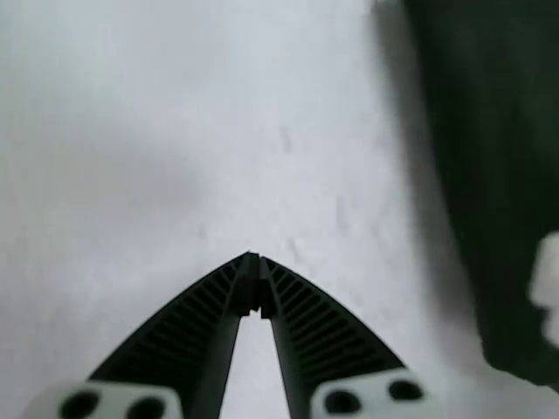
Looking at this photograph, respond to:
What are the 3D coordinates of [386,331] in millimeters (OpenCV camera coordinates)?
(47, 53, 172)

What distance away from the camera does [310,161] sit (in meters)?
0.153

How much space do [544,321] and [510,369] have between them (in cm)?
2.6

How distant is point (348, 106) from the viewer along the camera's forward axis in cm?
14.7

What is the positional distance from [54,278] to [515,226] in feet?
0.595

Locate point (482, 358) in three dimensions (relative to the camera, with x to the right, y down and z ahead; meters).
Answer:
(0.090, 0.066, 0.176)

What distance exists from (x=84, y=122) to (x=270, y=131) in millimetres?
71

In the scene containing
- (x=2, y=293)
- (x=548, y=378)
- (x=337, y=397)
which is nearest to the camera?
(x=337, y=397)

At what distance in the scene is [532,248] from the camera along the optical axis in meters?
0.134

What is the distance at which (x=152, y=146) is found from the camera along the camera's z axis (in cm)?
15.4

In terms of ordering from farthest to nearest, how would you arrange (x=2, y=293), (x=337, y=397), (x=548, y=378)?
(x=2, y=293)
(x=548, y=378)
(x=337, y=397)

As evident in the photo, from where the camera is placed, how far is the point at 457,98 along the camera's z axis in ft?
0.431

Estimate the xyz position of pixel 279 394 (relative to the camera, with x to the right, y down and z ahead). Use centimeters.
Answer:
(0.0, 8.6, 18.4)

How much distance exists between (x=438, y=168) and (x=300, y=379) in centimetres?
10.3

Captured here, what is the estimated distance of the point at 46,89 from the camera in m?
0.149

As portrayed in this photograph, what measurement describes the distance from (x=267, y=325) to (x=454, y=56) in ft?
0.415

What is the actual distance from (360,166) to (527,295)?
74 millimetres

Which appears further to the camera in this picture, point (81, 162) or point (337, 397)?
point (81, 162)

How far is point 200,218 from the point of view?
16.1cm

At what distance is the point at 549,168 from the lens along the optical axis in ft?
0.419

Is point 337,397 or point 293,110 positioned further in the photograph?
point 293,110

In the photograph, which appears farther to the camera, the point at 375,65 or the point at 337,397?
the point at 375,65

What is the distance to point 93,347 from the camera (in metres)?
0.178
